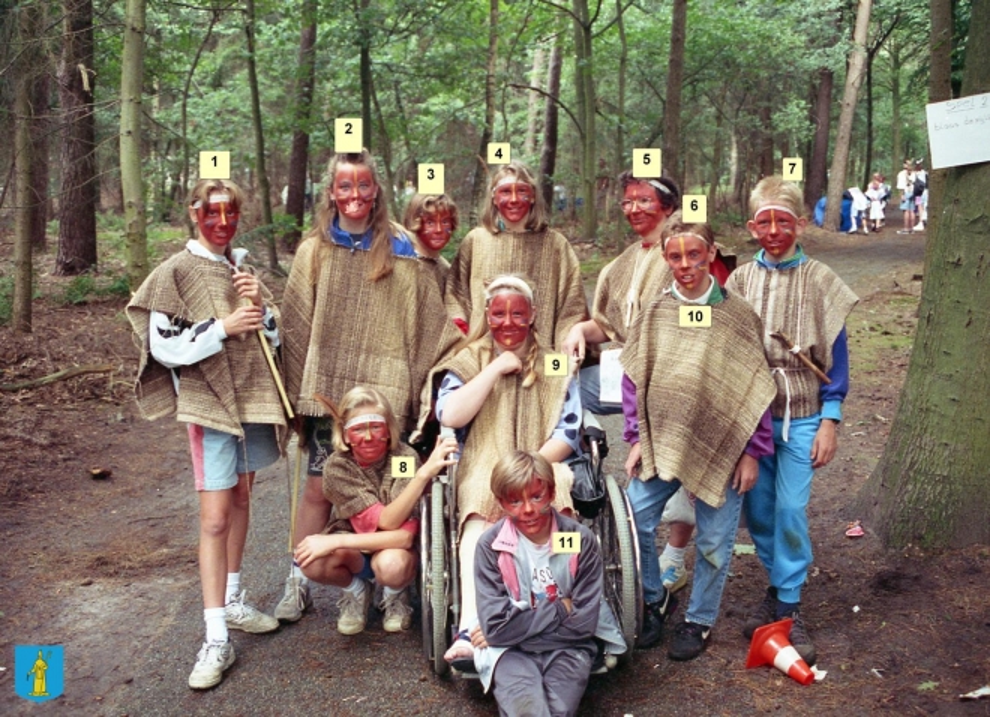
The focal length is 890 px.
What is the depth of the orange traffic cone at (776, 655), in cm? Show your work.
Edges: (745, 666), (810, 666)
True size ≈ 24.4 cm
Apparent size = 810 - 745 = 65 px
Depth = focal length × true size / apparent size = 890 × 24.4 / 65 = 334.1 cm
